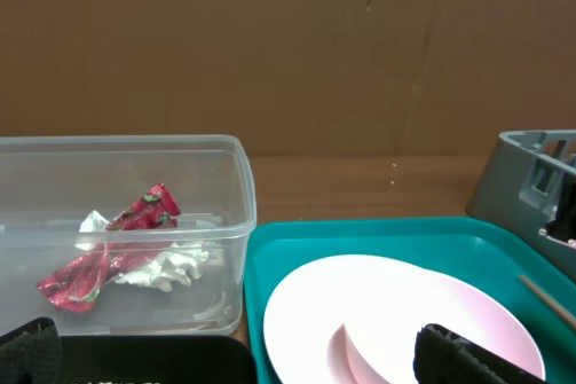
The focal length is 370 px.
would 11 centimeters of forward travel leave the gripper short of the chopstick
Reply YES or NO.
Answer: YES.
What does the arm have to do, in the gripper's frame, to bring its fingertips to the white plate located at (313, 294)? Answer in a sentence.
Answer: The fingertips will meet the white plate located at (313, 294) after a gripper-frame move of 6.3 centimeters right, 13.3 centimeters down and 18.1 centimeters forward.
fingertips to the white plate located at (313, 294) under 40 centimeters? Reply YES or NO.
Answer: YES.
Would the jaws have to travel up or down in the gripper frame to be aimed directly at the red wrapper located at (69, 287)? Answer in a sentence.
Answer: In the gripper's frame, the vertical direction toward the red wrapper located at (69, 287) is down.
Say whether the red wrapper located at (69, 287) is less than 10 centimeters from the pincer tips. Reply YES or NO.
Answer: NO.
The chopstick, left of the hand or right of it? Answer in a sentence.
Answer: The side of the gripper that the chopstick is on is the right.
